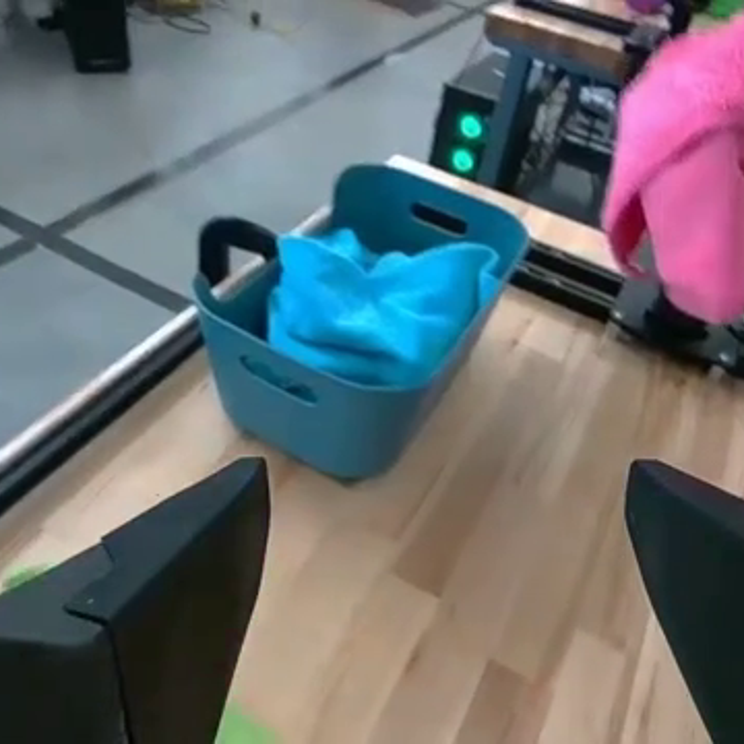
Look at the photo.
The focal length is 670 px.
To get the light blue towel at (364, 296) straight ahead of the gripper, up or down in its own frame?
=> down
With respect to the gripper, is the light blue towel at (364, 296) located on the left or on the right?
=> left
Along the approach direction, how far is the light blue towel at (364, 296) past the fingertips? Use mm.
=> 429 millimetres
